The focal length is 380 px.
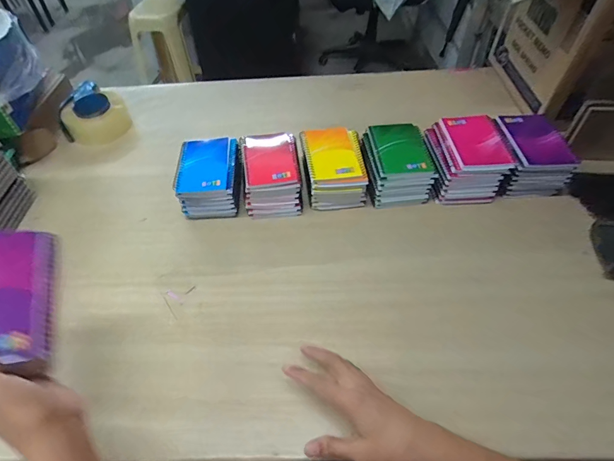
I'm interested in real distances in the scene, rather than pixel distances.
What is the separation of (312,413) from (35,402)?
0.929ft

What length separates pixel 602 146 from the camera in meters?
0.786

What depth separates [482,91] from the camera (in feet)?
3.106

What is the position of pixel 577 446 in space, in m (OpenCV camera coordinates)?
(0.296, 0.239, 0.440)

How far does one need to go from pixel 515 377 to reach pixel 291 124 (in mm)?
786

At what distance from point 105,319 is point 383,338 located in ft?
1.275

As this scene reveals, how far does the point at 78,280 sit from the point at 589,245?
0.785m

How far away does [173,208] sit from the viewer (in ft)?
2.185

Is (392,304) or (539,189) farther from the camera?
(539,189)

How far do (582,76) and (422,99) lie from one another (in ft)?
1.120

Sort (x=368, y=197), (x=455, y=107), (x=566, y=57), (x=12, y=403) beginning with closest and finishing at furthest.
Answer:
1. (x=12, y=403)
2. (x=368, y=197)
3. (x=566, y=57)
4. (x=455, y=107)

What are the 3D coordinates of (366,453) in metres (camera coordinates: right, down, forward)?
(0.055, 0.211, 0.363)

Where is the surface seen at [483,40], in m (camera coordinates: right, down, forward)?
(0.933, -1.011, 2.077)

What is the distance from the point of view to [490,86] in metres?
0.926

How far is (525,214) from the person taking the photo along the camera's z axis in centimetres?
68.8

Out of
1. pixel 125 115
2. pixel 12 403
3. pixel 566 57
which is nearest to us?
pixel 12 403

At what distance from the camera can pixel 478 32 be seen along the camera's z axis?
6.821 feet

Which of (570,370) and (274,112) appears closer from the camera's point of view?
(570,370)

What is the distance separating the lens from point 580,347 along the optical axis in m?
0.516

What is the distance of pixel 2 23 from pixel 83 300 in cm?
60.7

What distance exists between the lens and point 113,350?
0.489m

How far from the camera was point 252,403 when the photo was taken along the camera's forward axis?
45.6cm

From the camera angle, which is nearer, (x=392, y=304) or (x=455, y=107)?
(x=392, y=304)
